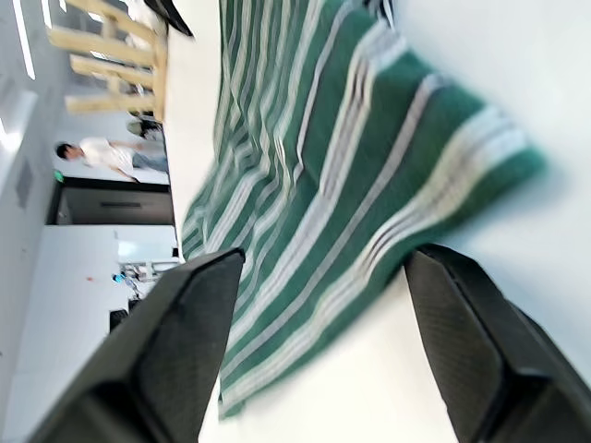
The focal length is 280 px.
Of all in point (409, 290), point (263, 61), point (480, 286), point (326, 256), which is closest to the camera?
point (480, 286)

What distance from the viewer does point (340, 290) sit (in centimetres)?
11.6

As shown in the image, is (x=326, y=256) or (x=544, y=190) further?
(x=326, y=256)

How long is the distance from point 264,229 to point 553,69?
0.141 meters

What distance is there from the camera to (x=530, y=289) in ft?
0.235

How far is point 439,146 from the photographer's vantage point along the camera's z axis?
77 mm

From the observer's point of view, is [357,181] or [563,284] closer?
[563,284]

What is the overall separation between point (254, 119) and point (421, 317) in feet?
0.542

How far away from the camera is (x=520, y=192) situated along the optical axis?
6.9cm

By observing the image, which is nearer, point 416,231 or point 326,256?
point 416,231

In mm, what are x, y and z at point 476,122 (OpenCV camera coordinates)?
(44, -30, 73)

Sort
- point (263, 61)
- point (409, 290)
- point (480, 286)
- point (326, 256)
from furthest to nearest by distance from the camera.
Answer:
1. point (263, 61)
2. point (326, 256)
3. point (409, 290)
4. point (480, 286)

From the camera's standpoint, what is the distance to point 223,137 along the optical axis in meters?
0.259

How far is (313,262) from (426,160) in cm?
7.0

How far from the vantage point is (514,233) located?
0.074m

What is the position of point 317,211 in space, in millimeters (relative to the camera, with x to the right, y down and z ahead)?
(5, -11, 124)

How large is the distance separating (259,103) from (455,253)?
0.156 metres

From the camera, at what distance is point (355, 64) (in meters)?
0.095

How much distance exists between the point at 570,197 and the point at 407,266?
4.2 centimetres

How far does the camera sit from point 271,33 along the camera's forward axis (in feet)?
0.544

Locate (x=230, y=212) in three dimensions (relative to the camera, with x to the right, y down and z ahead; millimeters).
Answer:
(-60, -20, 222)

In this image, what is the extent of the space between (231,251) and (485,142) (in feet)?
0.255

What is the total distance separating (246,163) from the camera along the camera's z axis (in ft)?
0.674
